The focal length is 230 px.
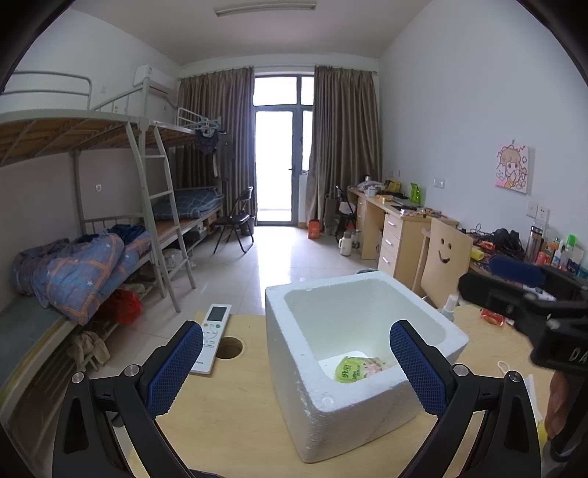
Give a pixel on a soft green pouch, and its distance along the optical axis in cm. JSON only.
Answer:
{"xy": [351, 369], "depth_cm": 27.4}

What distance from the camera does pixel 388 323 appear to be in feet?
0.927

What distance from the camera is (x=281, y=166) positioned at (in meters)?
3.455

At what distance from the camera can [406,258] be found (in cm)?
159.7

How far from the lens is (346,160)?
322.1cm

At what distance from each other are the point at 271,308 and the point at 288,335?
50mm

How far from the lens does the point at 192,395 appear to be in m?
0.269

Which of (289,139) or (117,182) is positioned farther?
(289,139)

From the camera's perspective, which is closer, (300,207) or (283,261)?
(283,261)

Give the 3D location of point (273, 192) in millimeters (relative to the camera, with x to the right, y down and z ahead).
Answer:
(-365, -1037, 3618)

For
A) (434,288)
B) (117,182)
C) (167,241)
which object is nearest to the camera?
(434,288)

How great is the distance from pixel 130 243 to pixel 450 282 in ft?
6.368

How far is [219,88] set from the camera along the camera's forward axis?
2736mm

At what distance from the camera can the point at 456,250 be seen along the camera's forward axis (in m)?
0.826

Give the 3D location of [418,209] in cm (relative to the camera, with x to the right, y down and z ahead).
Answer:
(106.8, -40.7, 173.3)

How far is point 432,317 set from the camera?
21.1 centimetres

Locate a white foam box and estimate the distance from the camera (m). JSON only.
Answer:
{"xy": [312, 368], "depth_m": 0.156}

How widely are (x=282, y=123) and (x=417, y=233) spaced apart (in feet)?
9.241

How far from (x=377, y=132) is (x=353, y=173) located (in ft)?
2.669

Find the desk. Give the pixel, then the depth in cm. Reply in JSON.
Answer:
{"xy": [228, 411], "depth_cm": 25.4}
